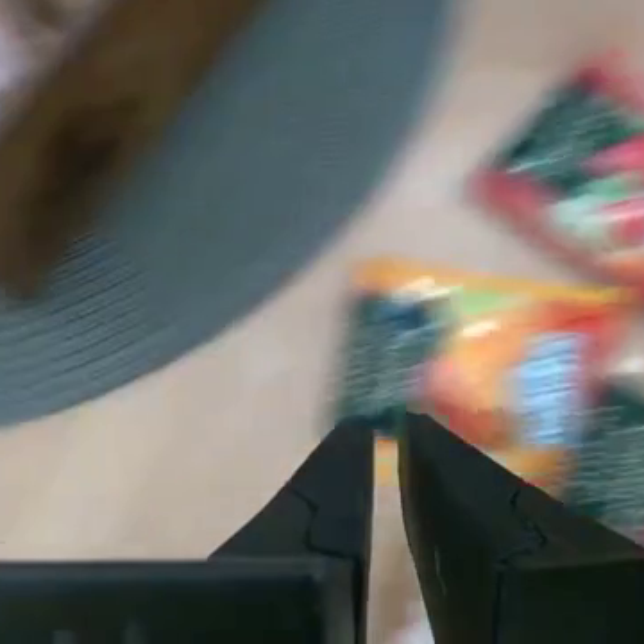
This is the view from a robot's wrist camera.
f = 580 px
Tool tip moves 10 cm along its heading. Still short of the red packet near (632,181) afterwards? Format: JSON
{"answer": false}
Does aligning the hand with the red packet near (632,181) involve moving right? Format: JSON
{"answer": true}
